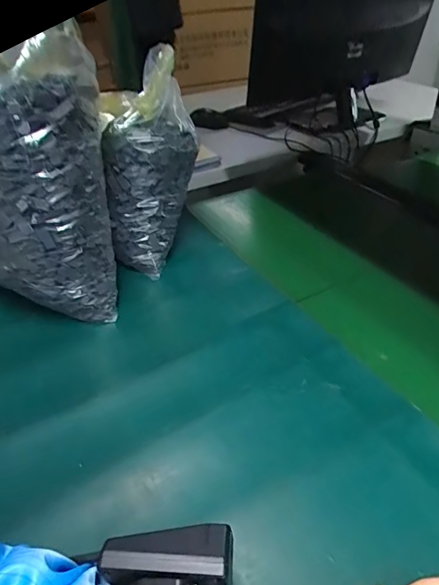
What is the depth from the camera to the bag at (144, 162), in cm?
51.6
